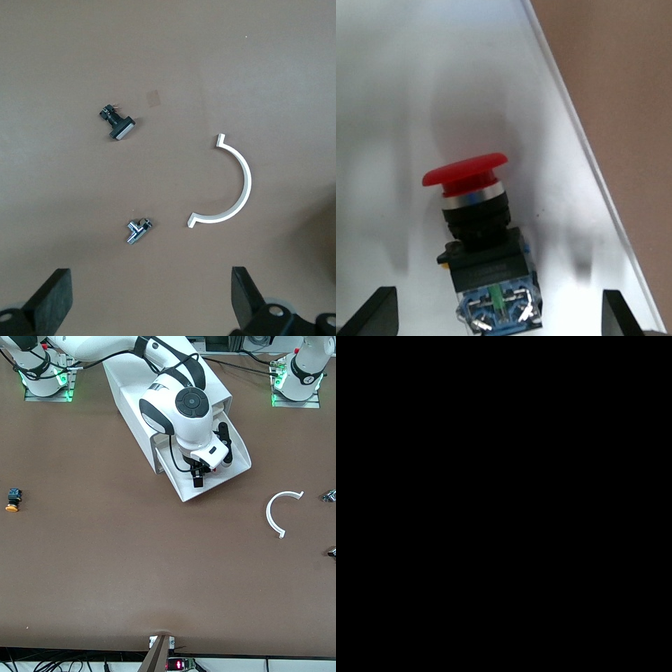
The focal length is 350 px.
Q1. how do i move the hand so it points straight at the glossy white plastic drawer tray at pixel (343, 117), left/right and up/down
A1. 8.6 cm to the left and 8.6 cm up should do it.

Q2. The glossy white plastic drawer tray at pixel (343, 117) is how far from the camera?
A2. Its depth is about 18.5 cm.

